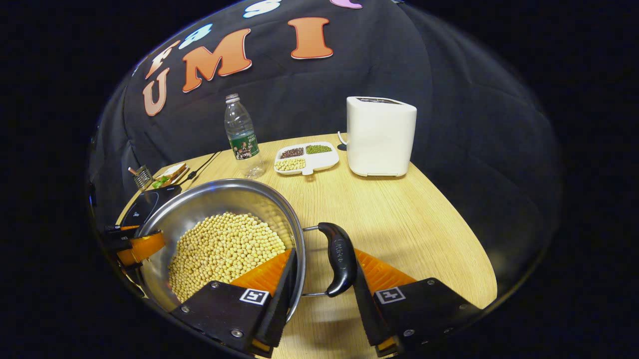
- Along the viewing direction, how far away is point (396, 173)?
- 28.7 cm.
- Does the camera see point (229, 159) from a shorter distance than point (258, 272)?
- No.
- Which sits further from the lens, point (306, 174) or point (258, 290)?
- Point (306, 174).
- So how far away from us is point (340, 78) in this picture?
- 48.7 cm.
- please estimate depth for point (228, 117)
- 26.4 cm.
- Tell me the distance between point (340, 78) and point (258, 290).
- 68.8 cm.
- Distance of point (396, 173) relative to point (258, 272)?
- 29.1 cm.
